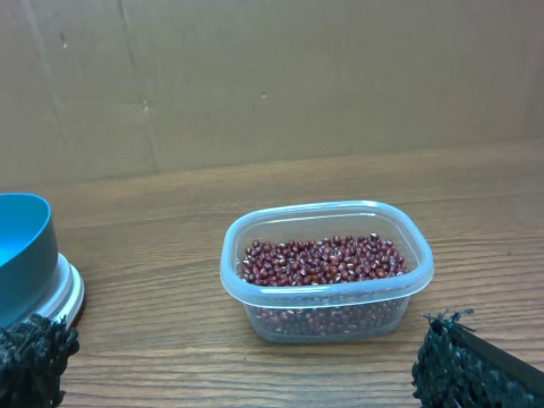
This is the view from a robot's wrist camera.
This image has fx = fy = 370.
Does the white scale seen at (60, 304) lie left or right of the jaws?
Answer: Left
Still short of the white scale seen at (60, 304) after the jaws advance 10 inches straight ahead? Reply YES or NO.
Answer: NO
